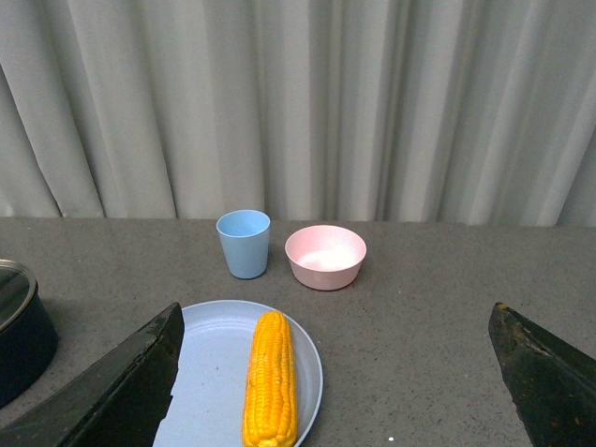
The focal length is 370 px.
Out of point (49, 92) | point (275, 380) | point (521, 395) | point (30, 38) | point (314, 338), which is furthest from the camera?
point (49, 92)

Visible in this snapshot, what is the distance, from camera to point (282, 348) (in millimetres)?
383

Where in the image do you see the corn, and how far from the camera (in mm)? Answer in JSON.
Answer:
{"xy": [271, 379], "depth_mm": 344}

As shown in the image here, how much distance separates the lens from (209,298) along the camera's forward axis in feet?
1.706

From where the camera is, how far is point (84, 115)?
63.7 cm

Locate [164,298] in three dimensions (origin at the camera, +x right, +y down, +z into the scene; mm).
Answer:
(-187, 105, 521)

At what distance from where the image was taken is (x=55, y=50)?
589 mm

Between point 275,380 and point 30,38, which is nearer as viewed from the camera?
point 275,380

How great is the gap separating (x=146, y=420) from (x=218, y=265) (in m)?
0.512

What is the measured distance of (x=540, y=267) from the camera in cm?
57.5

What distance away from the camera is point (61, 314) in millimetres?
496

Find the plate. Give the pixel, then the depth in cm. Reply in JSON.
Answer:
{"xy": [209, 375], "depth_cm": 40.4}

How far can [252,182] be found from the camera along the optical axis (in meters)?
0.683

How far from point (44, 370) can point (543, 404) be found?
498mm

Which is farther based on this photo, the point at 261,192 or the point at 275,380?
the point at 261,192

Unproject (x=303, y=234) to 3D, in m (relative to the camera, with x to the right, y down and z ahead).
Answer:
(0.008, 0.018, 0.591)

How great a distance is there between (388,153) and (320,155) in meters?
0.124

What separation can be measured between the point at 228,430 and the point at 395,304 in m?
0.267

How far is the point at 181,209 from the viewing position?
2.386ft
